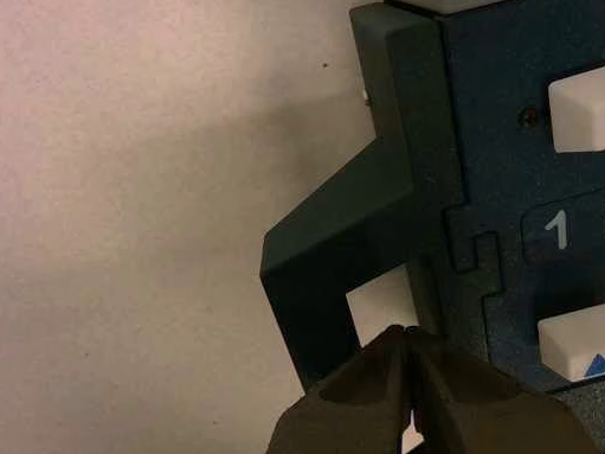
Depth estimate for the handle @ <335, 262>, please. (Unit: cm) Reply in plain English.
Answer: The handle @ <335, 262> sits 10.9 cm from the camera.
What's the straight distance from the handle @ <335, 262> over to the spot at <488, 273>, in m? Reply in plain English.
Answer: Between the handle @ <335, 262> and the spot at <488, 273>, the distance is 0.034 m.
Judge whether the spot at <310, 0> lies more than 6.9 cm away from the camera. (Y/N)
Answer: Y
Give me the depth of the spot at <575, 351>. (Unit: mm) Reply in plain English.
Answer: Relative to the camera, the spot at <575, 351> sits at a depth of 106 mm.
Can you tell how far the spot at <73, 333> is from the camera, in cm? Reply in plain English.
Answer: The estimated depth of the spot at <73, 333> from the camera is 22.4 cm.
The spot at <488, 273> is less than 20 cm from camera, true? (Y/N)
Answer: Y
